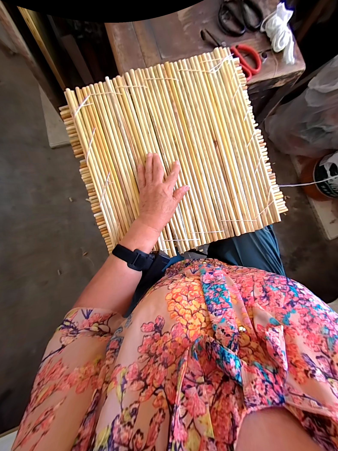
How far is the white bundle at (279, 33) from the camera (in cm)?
37.8
